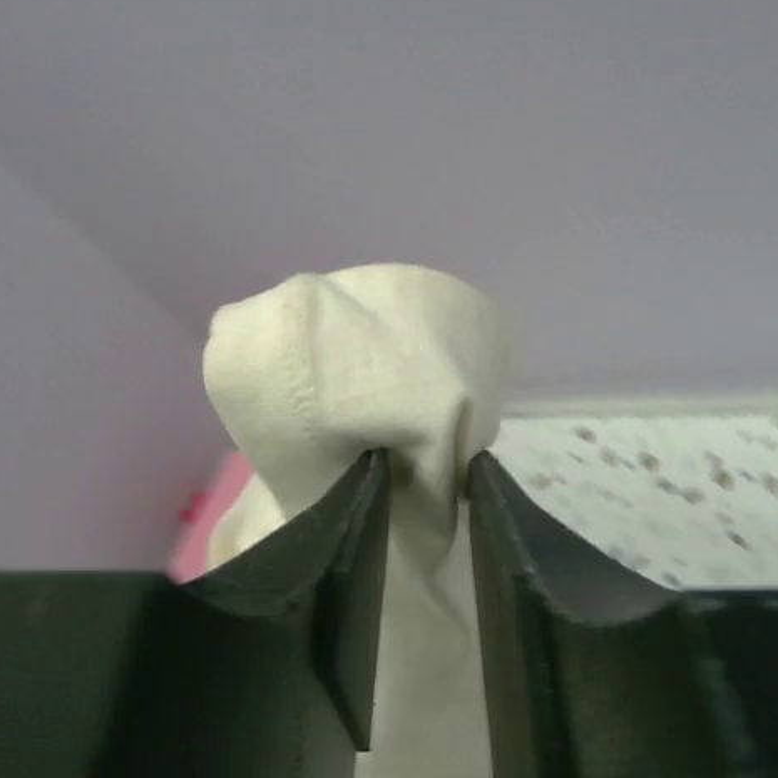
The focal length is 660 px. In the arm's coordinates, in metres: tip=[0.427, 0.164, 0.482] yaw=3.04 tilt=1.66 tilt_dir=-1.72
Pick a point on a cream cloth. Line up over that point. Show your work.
Cream cloth: at (332, 367)
Going straight down, the gripper lands at: (427, 466)
Offset right in the image ≈ -0.006 m
Offset up in the image ≈ 0.006 m
Image right, in the arm's axes = (cos(yaw), sin(yaw)) = (cos(3.04), sin(3.04)) = (-0.995, 0.101)
Image up, in the arm's axes = (-sin(yaw), cos(yaw)) = (-0.101, -0.995)
Move = offset right × image right + offset up × image up = -0.006 × (-0.995, 0.101) + 0.006 × (-0.101, -0.995) = (0.005, -0.007) m
New position = tip + move = (0.427, 0.164) + (0.005, -0.007) = (0.432, 0.157) m
Length of the move = √(0.005² + (-0.007)²) = 0.009 m
Lined up already (within 0.02 m)? 0.009 < 0.02, so yes
